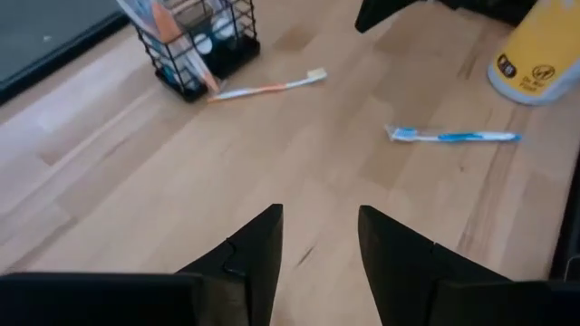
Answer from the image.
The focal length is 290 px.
Input: In this wrist-cam shot, should you move up or down to point straight at the cup near (x=541, y=50)?
Output: up
Input: To center the gripper on the cup near (x=541, y=50), go left or right?
Output: right
Input: find the forward offset of the cup near (x=541, y=50) from the fingertips along the approach axis
Answer in inches. Number only.
Output: 12.3
